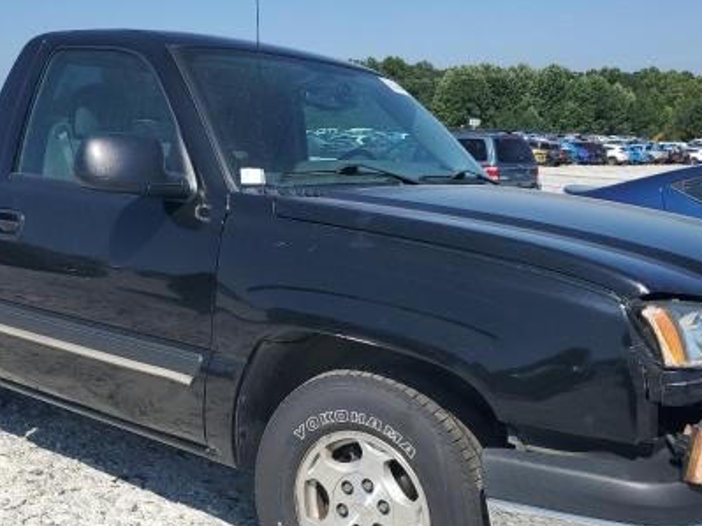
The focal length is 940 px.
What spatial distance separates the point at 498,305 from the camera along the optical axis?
2.55 metres

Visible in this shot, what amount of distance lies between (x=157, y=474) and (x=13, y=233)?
1.32m

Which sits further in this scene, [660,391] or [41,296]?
[41,296]

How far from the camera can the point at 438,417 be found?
2694mm

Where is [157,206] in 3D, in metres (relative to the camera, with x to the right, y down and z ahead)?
(-0.68, -0.20, 3.30)

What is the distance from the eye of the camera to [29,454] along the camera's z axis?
14.6 feet

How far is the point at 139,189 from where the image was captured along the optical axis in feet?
10.4

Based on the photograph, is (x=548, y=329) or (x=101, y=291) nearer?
(x=548, y=329)

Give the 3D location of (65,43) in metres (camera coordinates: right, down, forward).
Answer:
(-1.18, -0.91, 3.92)

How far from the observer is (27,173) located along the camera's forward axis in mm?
3849

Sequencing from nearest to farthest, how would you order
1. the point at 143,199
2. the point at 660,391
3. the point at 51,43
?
the point at 660,391 < the point at 143,199 < the point at 51,43

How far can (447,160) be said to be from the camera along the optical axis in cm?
410

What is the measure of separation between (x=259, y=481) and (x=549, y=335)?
3.79 ft

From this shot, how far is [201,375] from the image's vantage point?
319 centimetres

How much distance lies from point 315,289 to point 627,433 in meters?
0.99

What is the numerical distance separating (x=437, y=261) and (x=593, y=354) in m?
0.52

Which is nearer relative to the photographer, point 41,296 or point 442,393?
point 442,393

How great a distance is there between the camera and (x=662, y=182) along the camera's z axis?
7.67 meters

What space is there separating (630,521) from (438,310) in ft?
2.43

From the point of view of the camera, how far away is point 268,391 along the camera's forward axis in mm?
3169

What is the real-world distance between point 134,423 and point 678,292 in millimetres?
2007

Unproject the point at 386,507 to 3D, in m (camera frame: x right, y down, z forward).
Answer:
(0.11, 0.74, 2.83)

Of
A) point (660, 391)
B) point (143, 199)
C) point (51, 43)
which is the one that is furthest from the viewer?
point (51, 43)
